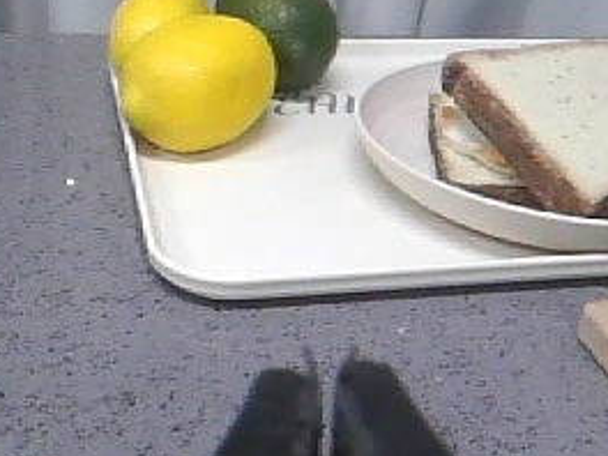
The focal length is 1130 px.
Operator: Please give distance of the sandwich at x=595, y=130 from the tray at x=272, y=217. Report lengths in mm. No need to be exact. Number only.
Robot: 146
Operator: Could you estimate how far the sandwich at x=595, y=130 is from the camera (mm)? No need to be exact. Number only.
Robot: 490
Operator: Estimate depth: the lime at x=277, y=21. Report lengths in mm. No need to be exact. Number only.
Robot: 579
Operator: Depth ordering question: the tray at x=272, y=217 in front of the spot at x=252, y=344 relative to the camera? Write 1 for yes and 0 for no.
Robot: 0
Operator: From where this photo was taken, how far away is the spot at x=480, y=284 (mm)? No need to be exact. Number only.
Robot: 461
